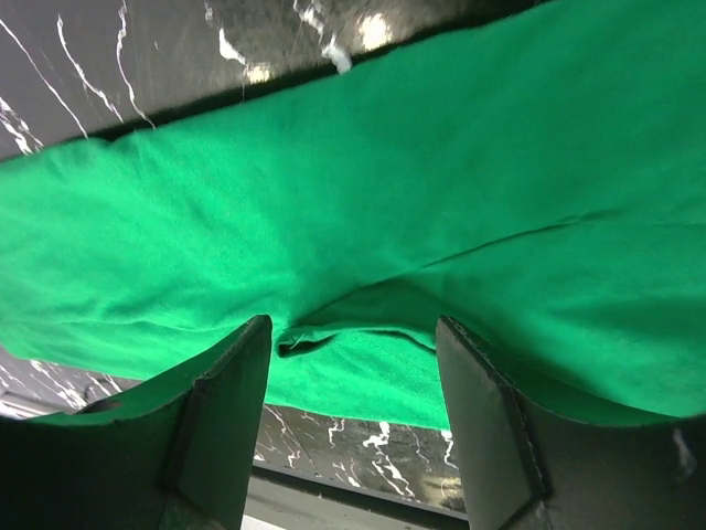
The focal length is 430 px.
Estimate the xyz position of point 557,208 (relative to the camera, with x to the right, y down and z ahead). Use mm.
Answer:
(57, -18, 123)

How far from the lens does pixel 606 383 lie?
155mm

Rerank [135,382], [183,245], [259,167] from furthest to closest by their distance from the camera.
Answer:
[135,382], [183,245], [259,167]

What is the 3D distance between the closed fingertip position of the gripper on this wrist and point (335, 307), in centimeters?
3.4

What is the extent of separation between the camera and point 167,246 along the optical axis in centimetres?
21.3

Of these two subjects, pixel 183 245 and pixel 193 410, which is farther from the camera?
pixel 183 245

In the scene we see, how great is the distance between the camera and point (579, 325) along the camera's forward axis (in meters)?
0.145

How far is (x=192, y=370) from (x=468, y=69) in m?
0.099

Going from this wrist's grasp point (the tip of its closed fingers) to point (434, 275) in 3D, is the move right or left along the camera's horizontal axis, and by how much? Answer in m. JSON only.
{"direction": "right", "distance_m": 0.030}

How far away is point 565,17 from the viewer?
0.314 ft

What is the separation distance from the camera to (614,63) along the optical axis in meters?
0.098

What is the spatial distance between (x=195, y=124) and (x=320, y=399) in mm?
167

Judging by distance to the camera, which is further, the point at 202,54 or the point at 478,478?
the point at 202,54

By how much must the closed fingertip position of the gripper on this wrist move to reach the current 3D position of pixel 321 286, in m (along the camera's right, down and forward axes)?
(-0.013, -0.012, 0.031)

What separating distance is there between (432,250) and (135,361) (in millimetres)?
289

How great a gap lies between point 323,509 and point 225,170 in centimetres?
36.7

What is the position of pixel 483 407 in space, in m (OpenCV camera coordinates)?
(0.028, 0.031, 0.096)

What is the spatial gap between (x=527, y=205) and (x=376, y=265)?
0.191 feet

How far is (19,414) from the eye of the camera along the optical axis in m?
0.688

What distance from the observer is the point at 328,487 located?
0.382 meters

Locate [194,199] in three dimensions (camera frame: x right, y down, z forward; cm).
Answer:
(-6.6, -2.9, 17.5)

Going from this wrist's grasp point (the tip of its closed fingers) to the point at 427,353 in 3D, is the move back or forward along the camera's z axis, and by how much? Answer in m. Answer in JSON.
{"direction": "forward", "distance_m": 0.033}

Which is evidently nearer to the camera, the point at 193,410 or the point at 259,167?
the point at 193,410

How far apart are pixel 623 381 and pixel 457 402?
2.87 inches

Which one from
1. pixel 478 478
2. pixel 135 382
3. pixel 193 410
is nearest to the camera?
pixel 193 410

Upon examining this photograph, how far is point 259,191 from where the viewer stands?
0.523ft

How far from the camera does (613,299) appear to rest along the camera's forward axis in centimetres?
13.6
